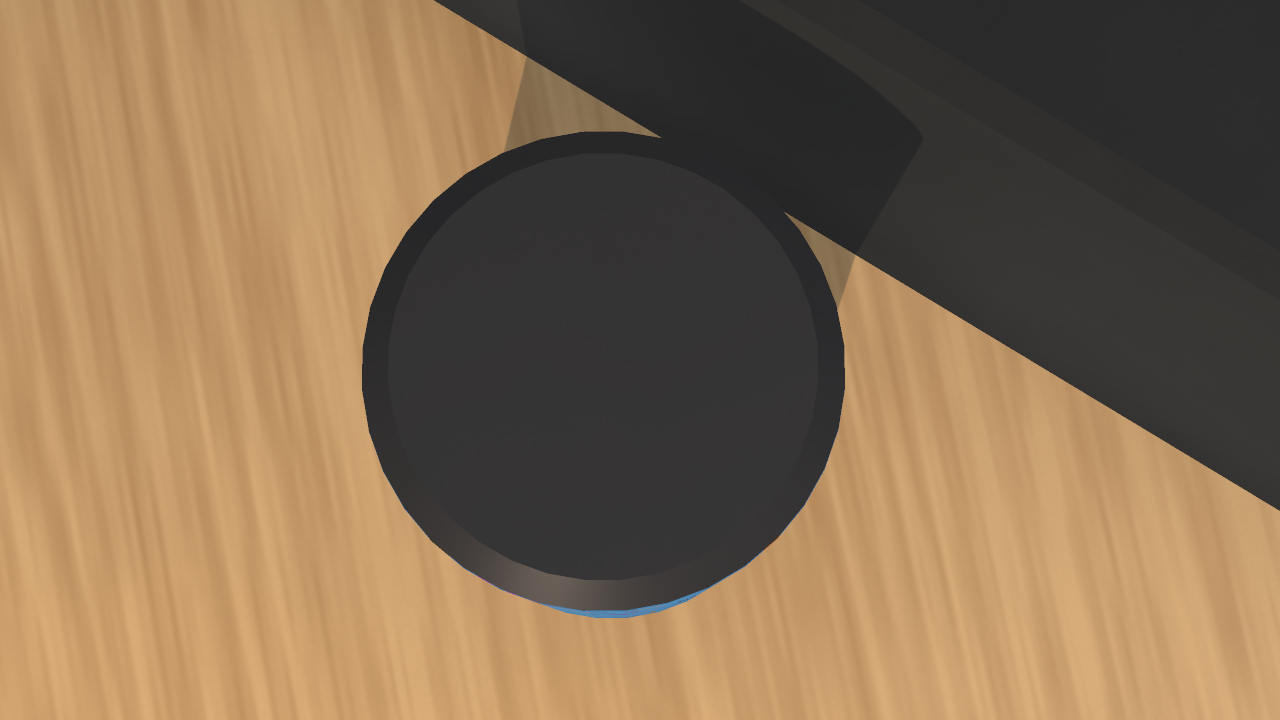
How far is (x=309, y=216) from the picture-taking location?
41.5cm

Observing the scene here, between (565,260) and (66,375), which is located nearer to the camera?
(565,260)

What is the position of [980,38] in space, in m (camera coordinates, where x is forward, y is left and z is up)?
(0.417, -0.066, 0.062)

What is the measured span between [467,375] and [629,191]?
33 mm

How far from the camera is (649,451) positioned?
28.7 centimetres

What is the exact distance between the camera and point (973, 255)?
363 mm

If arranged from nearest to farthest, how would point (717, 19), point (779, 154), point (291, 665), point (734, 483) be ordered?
point (734, 483), point (717, 19), point (779, 154), point (291, 665)

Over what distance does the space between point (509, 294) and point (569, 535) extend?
0.110 ft

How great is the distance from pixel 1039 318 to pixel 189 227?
0.163 m

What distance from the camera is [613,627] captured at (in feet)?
1.328

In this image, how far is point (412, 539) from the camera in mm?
407

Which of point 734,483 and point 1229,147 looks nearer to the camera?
point 734,483

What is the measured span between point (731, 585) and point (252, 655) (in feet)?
0.299

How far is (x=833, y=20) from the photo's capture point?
0.296m

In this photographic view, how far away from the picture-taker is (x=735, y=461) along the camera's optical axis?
287 millimetres

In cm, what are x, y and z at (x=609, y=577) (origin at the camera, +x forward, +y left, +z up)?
(28.5, 0.4, -2.9)

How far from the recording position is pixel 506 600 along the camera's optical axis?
1.330 ft
